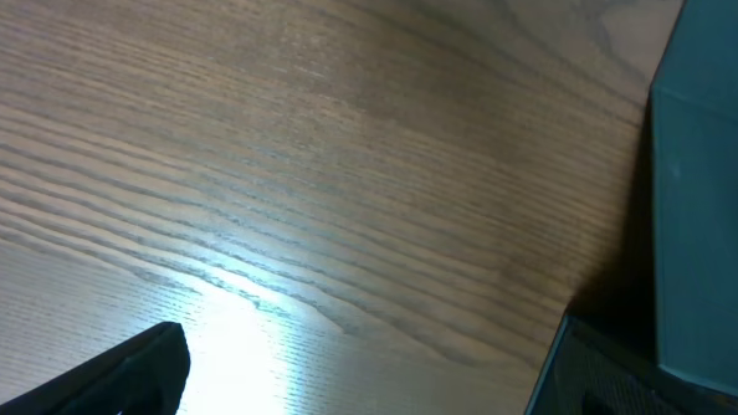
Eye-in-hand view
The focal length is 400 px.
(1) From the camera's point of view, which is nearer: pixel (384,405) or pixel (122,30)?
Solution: That would be pixel (122,30).
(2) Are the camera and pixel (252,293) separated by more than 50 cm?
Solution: nope
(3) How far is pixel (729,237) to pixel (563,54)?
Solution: They're about 15.4 cm apart.
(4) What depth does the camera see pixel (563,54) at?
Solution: Maybe 26.2 cm.
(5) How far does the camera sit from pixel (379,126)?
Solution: Pixel (379,126) sits about 25.8 cm away.
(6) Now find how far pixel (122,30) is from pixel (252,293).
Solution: They're about 17.9 cm apart.
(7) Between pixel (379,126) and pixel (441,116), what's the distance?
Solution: That's roughly 4.1 cm.
